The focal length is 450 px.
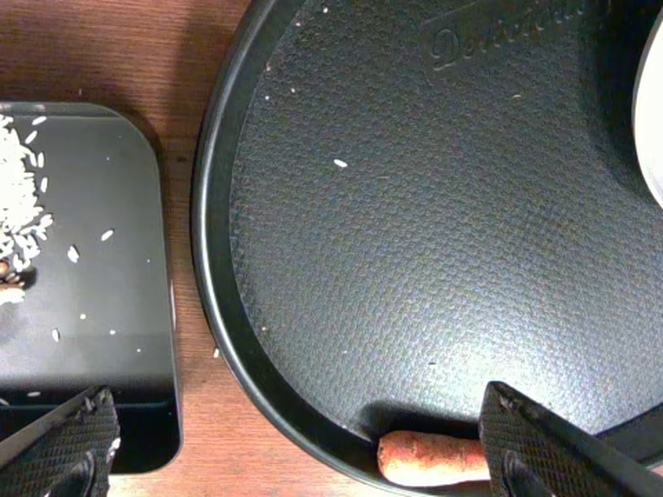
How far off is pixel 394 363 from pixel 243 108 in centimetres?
16.8

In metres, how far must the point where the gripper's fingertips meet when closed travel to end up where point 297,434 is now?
0.179

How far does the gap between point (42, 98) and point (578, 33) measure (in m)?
0.251

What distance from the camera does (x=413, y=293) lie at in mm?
255

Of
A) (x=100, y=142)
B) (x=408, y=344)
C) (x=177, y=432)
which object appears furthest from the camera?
(x=408, y=344)

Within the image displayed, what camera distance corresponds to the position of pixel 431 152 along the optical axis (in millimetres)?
227

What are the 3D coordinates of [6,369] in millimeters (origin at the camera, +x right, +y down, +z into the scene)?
(-186, 69, 244)

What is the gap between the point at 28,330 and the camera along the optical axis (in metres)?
0.237

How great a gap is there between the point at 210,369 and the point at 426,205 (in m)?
0.154

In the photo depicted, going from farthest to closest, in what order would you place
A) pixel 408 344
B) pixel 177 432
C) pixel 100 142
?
pixel 408 344 > pixel 177 432 > pixel 100 142

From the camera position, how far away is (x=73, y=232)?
22.1 centimetres

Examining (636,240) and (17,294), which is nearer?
(17,294)

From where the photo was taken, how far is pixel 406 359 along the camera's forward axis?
27.0cm

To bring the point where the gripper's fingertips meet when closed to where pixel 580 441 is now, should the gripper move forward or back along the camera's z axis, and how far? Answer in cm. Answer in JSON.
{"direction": "back", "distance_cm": 2.5}

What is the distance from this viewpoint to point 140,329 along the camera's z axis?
244 mm

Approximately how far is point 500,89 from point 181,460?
0.285 meters

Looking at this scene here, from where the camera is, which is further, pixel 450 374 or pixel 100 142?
pixel 450 374

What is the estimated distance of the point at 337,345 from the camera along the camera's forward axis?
0.262 metres

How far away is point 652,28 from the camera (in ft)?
0.662

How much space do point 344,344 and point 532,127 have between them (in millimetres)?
152

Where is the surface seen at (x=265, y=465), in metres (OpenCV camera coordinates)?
(-0.044, 0.143, 0.292)

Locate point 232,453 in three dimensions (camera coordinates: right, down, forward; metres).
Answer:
(-0.064, 0.133, 0.285)

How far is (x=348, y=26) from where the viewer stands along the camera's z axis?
0.201m

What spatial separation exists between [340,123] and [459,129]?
0.193 feet

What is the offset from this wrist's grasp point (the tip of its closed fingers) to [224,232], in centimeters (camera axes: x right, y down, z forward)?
(-4.7, -4.2, 12.8)

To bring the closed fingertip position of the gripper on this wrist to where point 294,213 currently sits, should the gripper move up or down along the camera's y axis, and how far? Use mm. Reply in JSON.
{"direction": "up", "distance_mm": 52}

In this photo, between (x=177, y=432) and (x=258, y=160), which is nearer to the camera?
(x=258, y=160)
